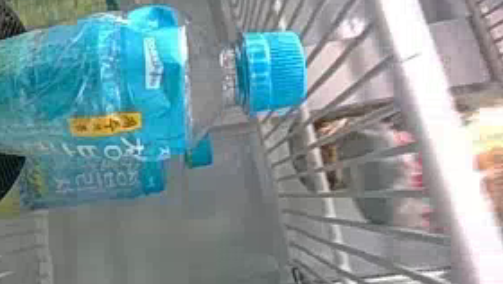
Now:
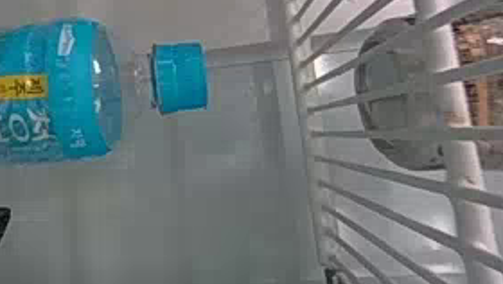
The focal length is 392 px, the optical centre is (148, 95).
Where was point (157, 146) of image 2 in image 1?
[176, 193]
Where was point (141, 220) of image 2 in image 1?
[168, 245]
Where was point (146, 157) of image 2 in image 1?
[170, 201]
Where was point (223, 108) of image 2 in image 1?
[219, 166]
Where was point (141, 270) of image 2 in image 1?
[170, 280]
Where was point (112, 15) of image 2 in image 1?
hidden
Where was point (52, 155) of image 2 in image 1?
[136, 192]
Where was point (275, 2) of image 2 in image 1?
hidden
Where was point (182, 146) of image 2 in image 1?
[193, 193]
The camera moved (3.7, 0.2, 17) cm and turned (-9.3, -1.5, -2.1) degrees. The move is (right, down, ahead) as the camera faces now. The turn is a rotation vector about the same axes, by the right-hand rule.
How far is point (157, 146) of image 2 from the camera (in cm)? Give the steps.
Match in image 1: (176, 193)
Lens distortion: small
With the camera's turn undone = (176, 193) rotated by (9.3, 1.5, 2.1) degrees = (183, 129)
Disparity in x = 183 - 157 = 26 px
Pixels from centre = 183 - 148 = 35 px
Depth = (focal length * move right - pixels from centre * move ahead) / disparity = (392 * 3.7 - 35 * 17) / 26 = (1450.4 - 595) / 26 = 855.4 / 26 = 32.9 cm
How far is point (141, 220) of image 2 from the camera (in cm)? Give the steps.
Match in image 1: (168, 245)
Lens distortion: small
With the camera's turn undone = (168, 245) rotated by (9.3, 1.5, 2.1) degrees = (173, 177)
Disparity in y = 177 - 220 = -43 px
Pixels from centre = 177 - 95 = 82 px
Depth = (focal length * move down - pixels from centre * move ahead) / disparity = (392 * 0.2 - 82 * 17) / (-43) = (78.4 - 1394) / (-43) = -1315.6 / (-43) = 30.6 cm
